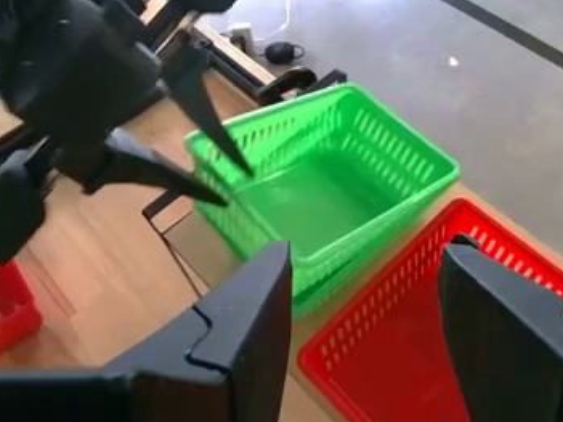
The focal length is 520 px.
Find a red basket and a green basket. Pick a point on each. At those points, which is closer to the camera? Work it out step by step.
Red basket: pixel (376, 363), depth ≈ 35.5 cm
Green basket: pixel (353, 175), depth ≈ 48.8 cm
Compare the depths: 35.5 < 48.8
Closer: red basket
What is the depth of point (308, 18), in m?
2.187
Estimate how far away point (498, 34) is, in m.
2.107
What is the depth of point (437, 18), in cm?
217.6
